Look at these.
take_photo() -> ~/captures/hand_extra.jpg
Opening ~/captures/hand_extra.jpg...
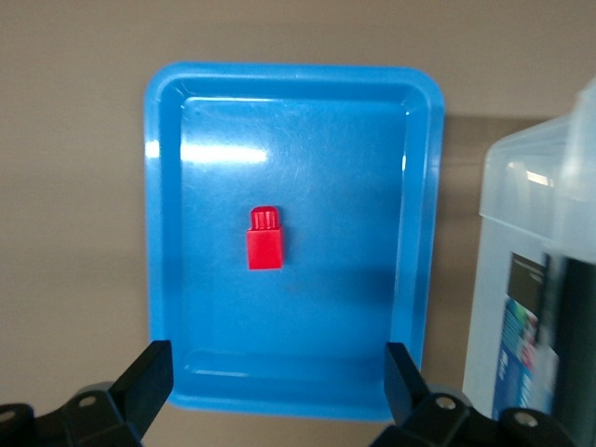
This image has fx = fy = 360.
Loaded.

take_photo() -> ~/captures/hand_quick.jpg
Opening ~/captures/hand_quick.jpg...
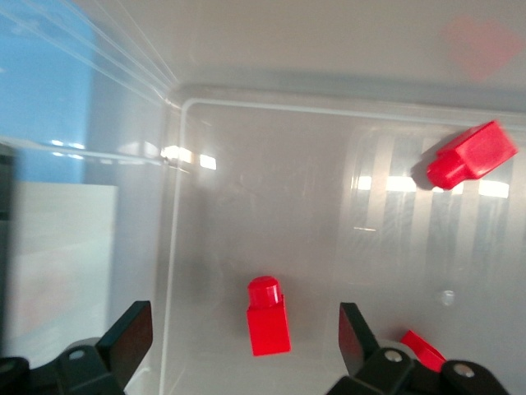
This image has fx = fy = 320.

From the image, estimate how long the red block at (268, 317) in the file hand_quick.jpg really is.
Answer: Around 62 millimeters
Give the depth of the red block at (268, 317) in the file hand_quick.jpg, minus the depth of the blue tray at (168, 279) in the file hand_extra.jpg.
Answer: -102 millimeters
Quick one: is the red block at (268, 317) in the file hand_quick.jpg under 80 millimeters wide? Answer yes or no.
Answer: Yes
